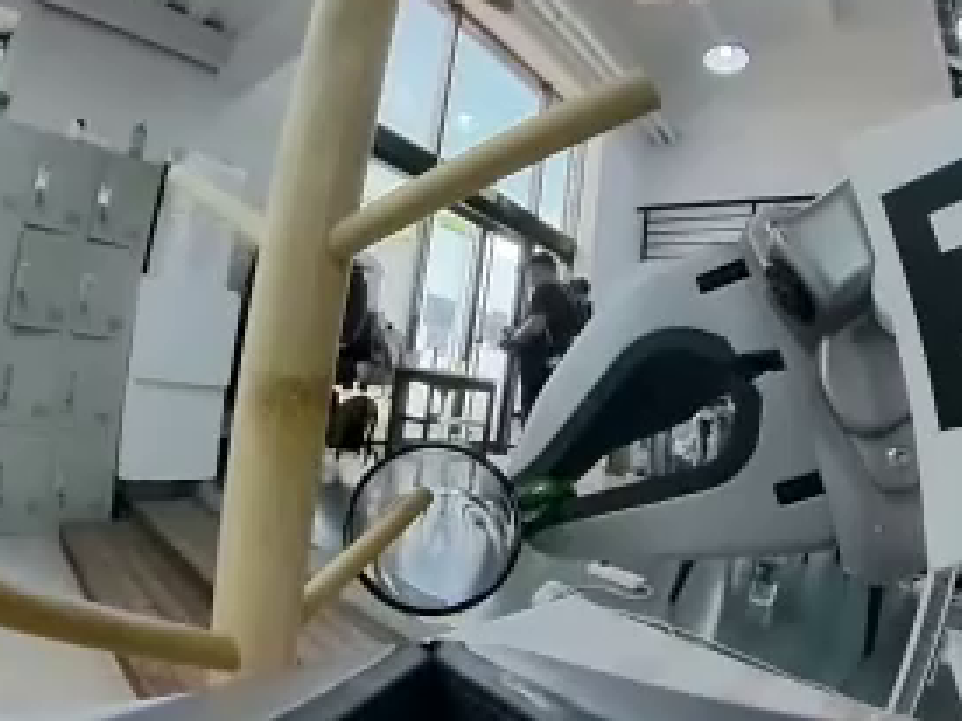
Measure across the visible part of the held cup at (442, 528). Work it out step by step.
Physical size ≈ 5.6 cm
Opposite edges: (344, 528), (519, 528)
Size in the image = 519 − 344 = 175 px
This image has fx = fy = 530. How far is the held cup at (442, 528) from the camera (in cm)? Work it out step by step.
Distance = focal length × physical size ÷ size in the image = 530 × 5.6 ÷ 175 = 17.0 cm
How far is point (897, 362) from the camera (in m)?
0.094
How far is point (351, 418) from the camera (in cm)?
360.8
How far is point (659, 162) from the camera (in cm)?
663.9
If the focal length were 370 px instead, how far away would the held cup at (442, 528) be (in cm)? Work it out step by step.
Distance = focal length × physical size ÷ size in the image = 370 × 5.6 ÷ 175 = 11.8 cm
